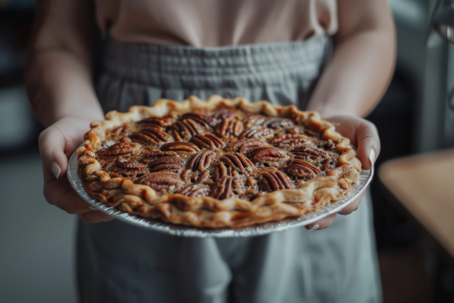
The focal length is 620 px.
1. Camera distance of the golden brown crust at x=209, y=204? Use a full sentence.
The range from the camera to the golden brown crust at x=209, y=204 is 47.5 cm.
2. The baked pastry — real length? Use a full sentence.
The longest measurement of the baked pastry is around 24.3 cm.
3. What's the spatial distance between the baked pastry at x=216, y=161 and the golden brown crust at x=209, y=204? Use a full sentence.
The vector from the baked pastry at x=216, y=161 to the golden brown crust at x=209, y=204 has a length of 7.8 cm.
